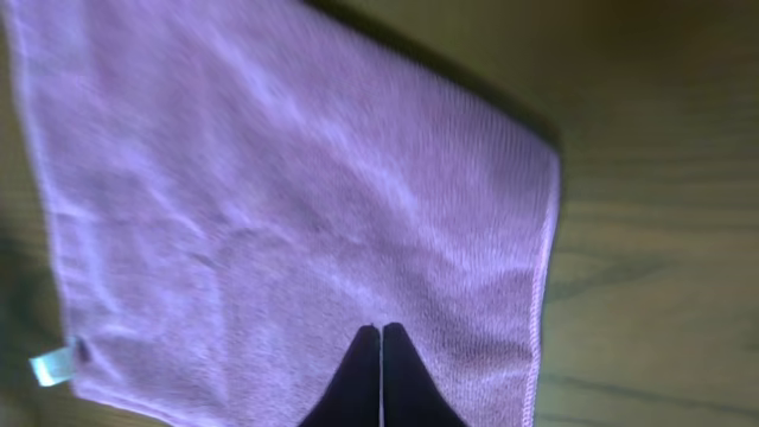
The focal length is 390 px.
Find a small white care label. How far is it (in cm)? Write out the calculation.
Position in the image: (53, 363)
Endpoints: (49, 352), (60, 382)
Size in pixels = sqrt((60 - 49)**2 + (382 - 352)**2) = 32 px
True size ~ 2.1 cm
Depth = focal length * true size / size in pixels = 390 * 2.1 / 32 = 25.6 cm
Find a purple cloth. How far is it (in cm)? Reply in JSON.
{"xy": [297, 195], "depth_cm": 19.8}
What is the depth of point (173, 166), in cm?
21.5
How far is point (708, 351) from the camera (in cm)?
16.1
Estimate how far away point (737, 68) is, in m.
0.139
